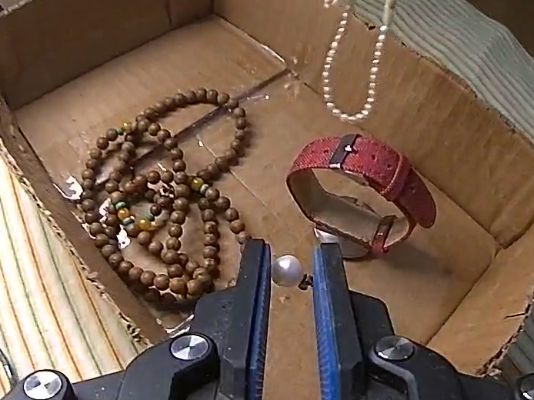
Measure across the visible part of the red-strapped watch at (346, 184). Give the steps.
Physical size ~ 6.2 cm
Edge pixels: (295, 158), (430, 226)
Size in the image = sqrt((430 - 295)**2 + (226 - 158)**2) = 151 px
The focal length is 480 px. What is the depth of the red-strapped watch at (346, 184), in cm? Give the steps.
Distance = focal length * physical size / size in the image = 480 * 6.2 / 151 = 19.7 cm
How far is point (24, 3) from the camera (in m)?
0.22
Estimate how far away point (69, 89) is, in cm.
26.0
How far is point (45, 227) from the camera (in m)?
0.21
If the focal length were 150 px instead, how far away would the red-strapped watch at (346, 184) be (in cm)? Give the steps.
Distance = focal length * physical size / size in the image = 150 * 6.2 / 151 = 6.2 cm
